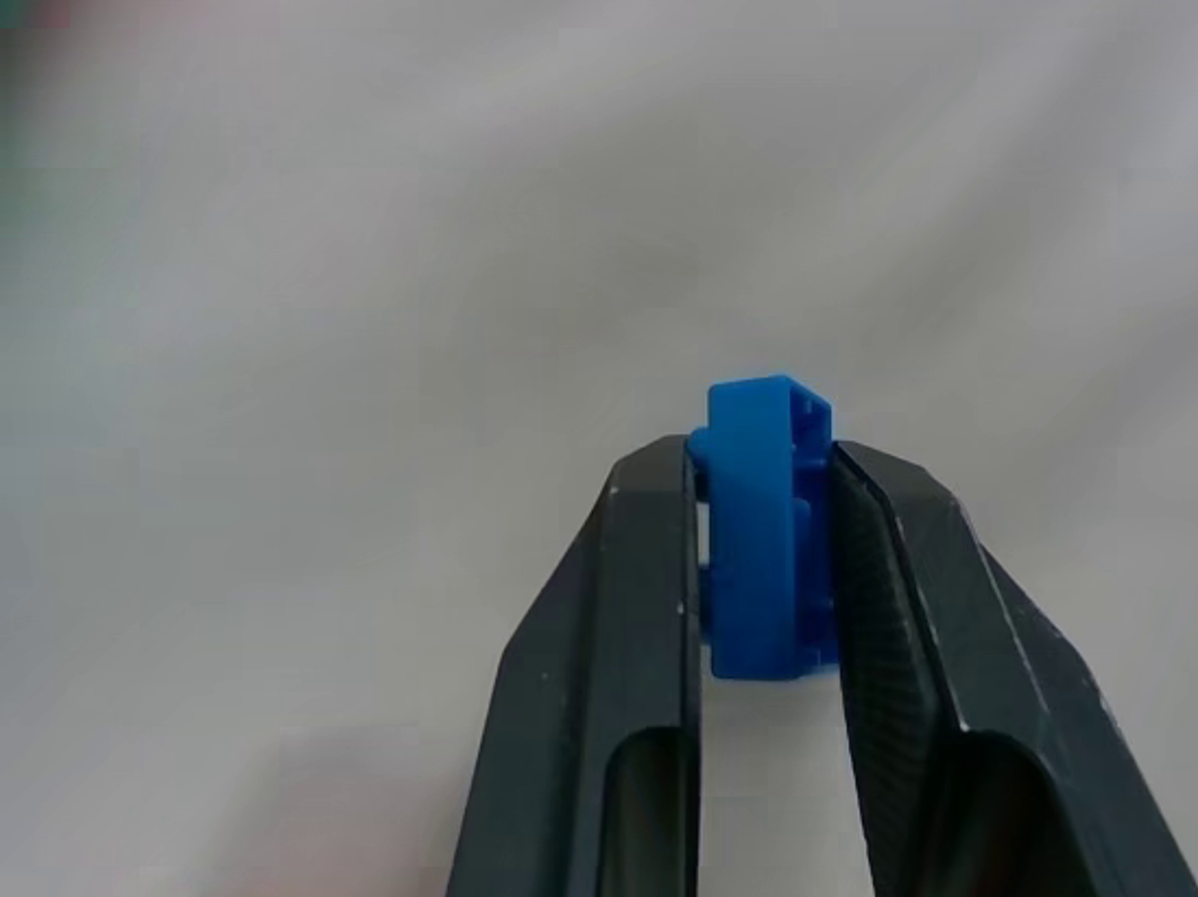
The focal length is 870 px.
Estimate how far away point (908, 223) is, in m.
0.127
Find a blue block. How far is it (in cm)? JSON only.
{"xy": [767, 524], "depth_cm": 8.8}
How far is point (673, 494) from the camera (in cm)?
7.7
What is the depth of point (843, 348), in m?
0.118
